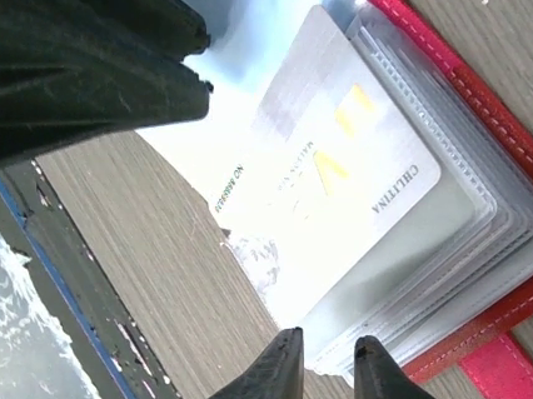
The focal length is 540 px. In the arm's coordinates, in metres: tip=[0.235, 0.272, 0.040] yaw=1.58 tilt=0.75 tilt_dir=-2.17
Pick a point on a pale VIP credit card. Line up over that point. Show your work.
Pale VIP credit card: pixel (338, 169)
Where the gripper would land: (351, 326)
Offset right in the image ≈ -0.005 m
Offset up in the image ≈ 0.046 m
Image right, in the arm's axes = (cos(yaw), sin(yaw)) = (cos(1.58), sin(1.58)) = (-0.009, 1.000)
Image up, in the arm's axes = (-sin(yaw), cos(yaw)) = (-1.000, -0.009)
Move = offset right · image right + offset up · image up = -0.005 · (-0.009, 1.000) + 0.046 · (-1.000, -0.009) = (-0.046, -0.005) m
Target = tip + move = (0.235, 0.272) + (-0.046, -0.005) = (0.189, 0.267) m
Distance to move = √((-0.046)² + (-0.005)²) = 0.046 m
Lined up to begin with (within 0.02 m)? 0.046 ≥ 0.02, so no
